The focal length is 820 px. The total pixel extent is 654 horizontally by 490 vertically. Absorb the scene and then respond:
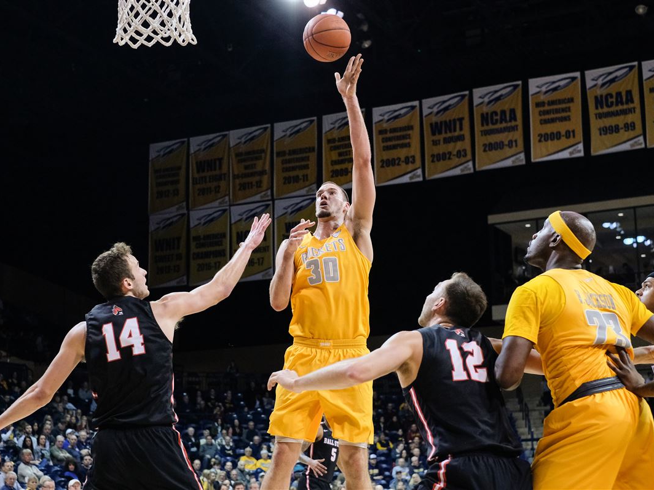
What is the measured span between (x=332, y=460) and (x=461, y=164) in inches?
498

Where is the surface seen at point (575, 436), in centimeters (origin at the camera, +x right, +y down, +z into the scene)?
(125, 96, 415)

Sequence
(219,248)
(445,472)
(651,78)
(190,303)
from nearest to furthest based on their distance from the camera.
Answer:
(445,472) → (190,303) → (651,78) → (219,248)

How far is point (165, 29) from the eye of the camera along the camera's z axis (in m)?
9.01

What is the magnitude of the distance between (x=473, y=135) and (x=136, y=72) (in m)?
8.86

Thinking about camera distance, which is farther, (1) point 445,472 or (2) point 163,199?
(2) point 163,199

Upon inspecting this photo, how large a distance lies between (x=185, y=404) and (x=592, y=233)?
17127mm

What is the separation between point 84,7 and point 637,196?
46.5ft

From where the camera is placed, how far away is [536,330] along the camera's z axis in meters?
4.19

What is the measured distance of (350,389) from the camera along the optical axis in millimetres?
5795

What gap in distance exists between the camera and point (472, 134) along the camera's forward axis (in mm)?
20142

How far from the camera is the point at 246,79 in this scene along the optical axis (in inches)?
884

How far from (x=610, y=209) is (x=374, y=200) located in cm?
1602

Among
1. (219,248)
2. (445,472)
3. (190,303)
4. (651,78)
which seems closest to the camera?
(445,472)

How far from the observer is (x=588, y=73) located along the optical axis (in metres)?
19.2

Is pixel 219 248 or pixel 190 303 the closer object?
pixel 190 303

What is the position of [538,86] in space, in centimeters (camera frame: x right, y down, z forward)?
(498, -375, 1948)

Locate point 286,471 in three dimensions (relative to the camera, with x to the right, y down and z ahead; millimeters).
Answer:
(-282, 1564, 5670)

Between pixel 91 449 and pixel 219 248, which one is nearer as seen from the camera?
pixel 91 449

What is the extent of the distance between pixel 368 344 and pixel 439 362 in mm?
21511

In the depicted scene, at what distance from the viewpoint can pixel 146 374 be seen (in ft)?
15.2

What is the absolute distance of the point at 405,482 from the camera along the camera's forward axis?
16.0m

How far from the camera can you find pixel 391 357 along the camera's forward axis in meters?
3.94
